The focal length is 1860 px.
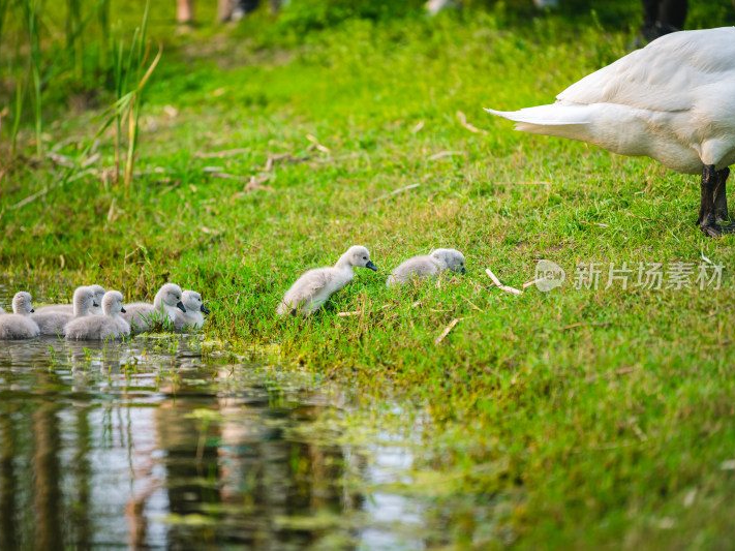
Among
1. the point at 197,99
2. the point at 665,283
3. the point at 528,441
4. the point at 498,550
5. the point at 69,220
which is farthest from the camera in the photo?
the point at 197,99

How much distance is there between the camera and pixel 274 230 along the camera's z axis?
17.7m

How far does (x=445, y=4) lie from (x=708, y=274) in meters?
26.1

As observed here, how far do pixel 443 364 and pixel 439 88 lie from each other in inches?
596

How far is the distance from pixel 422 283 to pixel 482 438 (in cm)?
474

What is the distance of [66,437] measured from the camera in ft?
29.5

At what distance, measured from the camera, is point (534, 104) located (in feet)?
69.9

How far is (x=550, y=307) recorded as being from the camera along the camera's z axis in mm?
12003

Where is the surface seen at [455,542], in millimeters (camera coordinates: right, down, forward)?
(328, 995, 6953)

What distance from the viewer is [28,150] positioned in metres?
27.1

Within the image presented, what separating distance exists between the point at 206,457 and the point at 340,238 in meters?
8.17

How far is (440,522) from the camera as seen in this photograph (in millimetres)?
7296

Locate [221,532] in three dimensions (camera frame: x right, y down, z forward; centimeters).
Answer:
(-56, 98, 711)

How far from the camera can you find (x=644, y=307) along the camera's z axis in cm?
1159

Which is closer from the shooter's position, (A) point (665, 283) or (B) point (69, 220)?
(A) point (665, 283)

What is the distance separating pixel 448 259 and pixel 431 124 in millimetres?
9063

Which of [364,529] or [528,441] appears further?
[528,441]

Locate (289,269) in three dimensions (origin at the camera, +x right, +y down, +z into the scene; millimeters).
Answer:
(-648, -52, 15549)

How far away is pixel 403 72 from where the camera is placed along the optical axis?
28.9m

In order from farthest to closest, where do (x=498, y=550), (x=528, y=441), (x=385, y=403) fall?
(x=385, y=403) → (x=528, y=441) → (x=498, y=550)

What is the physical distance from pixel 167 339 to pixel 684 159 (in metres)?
4.09

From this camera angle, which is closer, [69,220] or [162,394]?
[162,394]

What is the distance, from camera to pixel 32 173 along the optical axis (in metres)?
23.6
